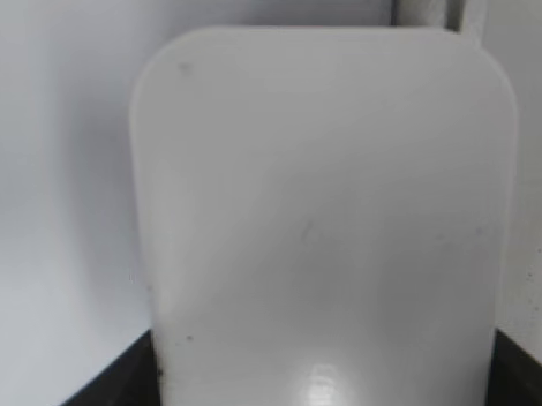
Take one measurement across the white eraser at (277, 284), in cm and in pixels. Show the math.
True size ≈ 6.1 cm
Opposite edges: (149, 284), (497, 284)
Size in pixels = 497 − 149 = 348 px
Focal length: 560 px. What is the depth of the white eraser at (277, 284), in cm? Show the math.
Depth = focal length × true size ÷ size in pixels = 560 × 6.1 ÷ 348 = 9.8 cm
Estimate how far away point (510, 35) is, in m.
0.123
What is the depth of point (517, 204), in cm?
14.0
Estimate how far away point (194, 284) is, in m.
0.098
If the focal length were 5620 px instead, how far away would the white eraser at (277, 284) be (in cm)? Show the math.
Depth = focal length × true size ÷ size in pixels = 5620 × 6.1 ÷ 348 = 98.5 cm
